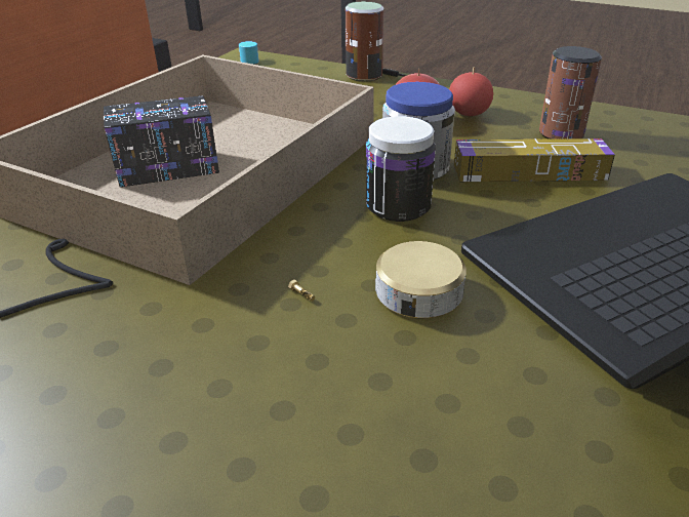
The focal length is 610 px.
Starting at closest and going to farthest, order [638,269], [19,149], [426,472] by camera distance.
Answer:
[426,472], [638,269], [19,149]

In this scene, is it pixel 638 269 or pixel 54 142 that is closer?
pixel 638 269

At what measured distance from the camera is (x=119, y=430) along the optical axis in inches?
18.33

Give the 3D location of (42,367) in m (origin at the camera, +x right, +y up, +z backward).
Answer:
(-0.249, -0.090, -0.521)

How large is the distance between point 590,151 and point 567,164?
0.03m

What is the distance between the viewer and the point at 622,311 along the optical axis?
544mm

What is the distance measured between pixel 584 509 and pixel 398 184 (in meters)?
0.38

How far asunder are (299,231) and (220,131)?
0.30 meters

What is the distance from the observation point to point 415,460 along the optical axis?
1.430 feet

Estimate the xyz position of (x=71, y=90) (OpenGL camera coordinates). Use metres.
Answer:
(-0.521, 0.320, -1.201)

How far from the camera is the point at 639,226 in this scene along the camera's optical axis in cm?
66.4

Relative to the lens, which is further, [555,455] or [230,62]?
[230,62]

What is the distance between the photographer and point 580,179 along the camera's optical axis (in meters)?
0.78

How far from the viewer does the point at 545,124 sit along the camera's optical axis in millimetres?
875

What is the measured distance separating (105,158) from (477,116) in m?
0.55

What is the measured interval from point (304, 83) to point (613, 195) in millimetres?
459

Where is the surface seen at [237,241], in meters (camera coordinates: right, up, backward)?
(-0.114, 0.018, -0.661)

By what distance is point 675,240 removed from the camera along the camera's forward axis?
64.0 centimetres

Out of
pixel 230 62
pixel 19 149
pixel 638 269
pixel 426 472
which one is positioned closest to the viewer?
pixel 426 472

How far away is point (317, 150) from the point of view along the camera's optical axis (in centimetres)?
75.9

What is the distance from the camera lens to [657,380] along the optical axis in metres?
0.49

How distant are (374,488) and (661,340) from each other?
0.934 ft
